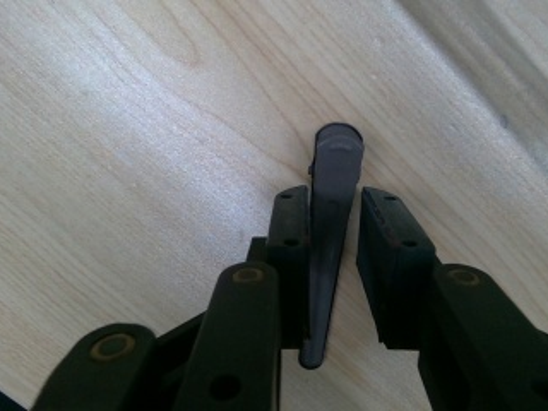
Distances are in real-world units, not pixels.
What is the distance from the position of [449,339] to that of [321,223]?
0.134 ft

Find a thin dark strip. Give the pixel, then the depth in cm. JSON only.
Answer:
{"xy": [331, 223], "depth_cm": 9.1}

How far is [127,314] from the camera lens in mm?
127

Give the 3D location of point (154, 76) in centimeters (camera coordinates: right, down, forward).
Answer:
(-3.3, -3.7, 10.8)

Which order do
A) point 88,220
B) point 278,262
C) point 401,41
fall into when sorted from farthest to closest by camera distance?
point 88,220 → point 401,41 → point 278,262

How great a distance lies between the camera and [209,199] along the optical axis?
11.5 cm

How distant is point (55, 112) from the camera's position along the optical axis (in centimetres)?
11.4

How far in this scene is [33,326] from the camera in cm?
13.2

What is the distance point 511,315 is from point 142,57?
0.353 ft

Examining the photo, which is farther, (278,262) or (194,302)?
(194,302)

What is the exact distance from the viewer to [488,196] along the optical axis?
10.4cm

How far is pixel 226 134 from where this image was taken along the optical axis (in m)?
0.109

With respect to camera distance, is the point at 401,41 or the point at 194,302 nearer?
the point at 401,41

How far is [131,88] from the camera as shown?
0.109 meters

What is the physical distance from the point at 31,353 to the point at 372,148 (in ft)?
0.440

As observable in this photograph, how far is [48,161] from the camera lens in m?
0.118

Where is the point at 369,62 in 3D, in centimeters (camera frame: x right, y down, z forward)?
(2.6, -3.9, 10.0)
